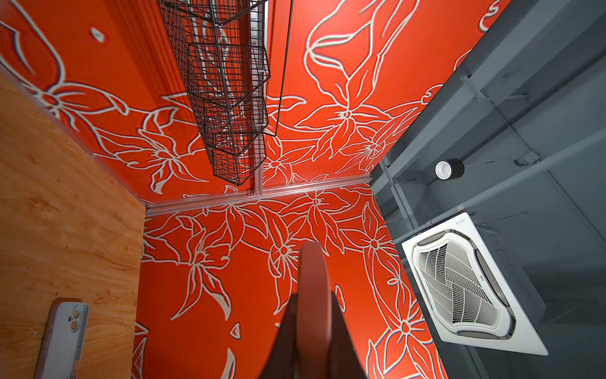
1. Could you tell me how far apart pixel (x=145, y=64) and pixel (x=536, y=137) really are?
It's about 2.837 meters.
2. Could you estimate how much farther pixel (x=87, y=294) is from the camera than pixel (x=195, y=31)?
My estimate is 0.067 meters.
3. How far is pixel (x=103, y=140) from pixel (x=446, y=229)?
About 2.333 meters.
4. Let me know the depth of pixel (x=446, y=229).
1.951 meters, roughly.
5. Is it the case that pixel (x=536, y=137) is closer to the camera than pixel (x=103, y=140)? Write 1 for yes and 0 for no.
0
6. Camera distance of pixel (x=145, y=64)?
The camera is 0.398 meters from pixel (x=145, y=64).
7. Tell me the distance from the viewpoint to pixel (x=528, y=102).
Approximately 1.959 meters.
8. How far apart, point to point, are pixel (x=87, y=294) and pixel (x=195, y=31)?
~0.528 meters
